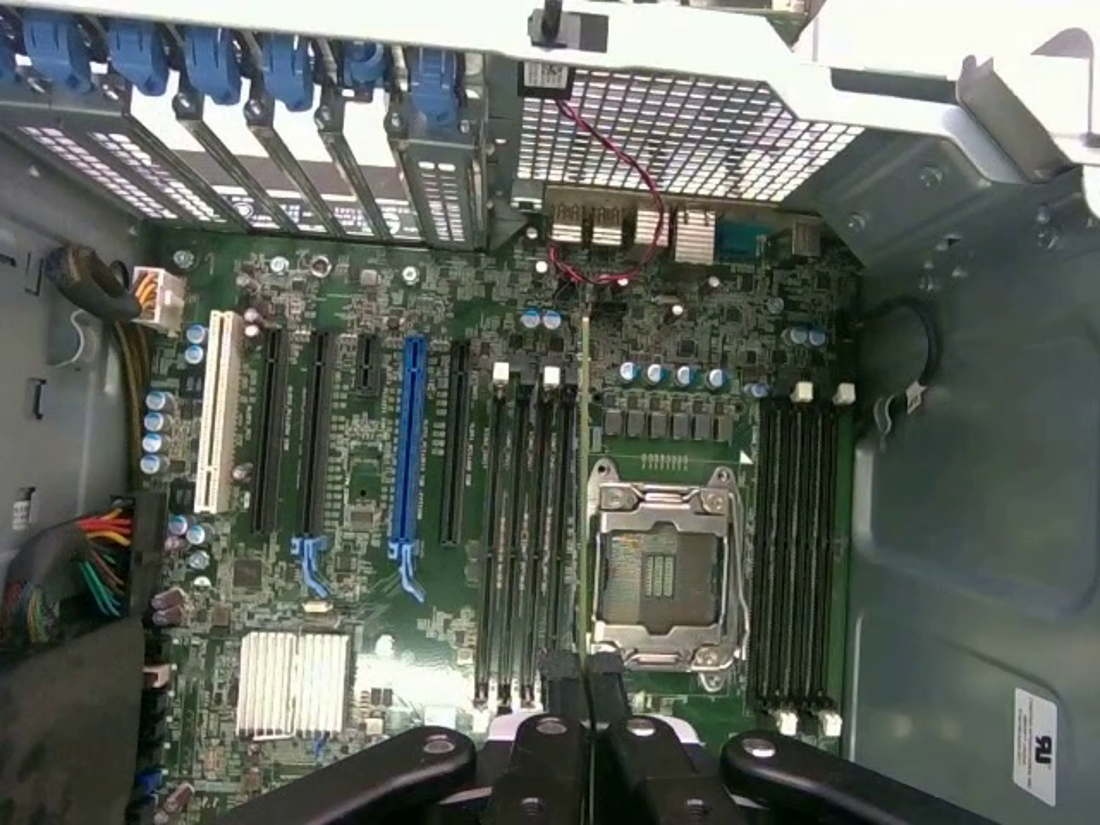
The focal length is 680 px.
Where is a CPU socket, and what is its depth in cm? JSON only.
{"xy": [666, 571], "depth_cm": 30.8}
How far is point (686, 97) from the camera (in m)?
0.204
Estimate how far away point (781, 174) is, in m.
0.256
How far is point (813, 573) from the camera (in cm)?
31.4
